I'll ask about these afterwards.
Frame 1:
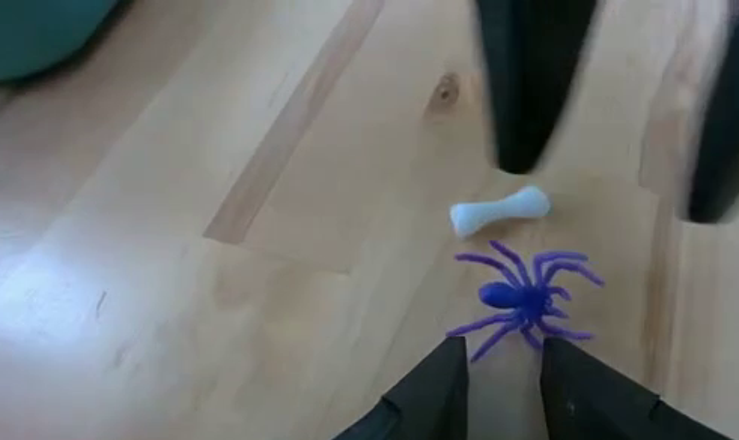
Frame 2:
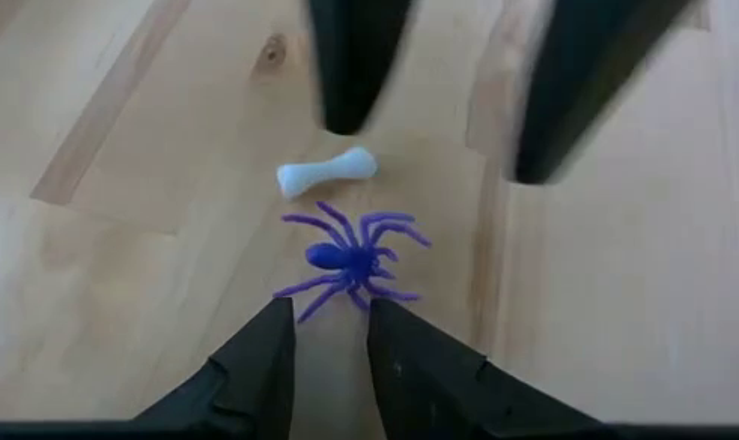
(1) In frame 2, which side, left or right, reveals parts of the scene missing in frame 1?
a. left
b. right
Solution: b
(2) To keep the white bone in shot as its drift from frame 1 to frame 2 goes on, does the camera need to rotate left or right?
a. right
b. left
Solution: b
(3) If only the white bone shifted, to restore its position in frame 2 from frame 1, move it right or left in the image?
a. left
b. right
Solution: a
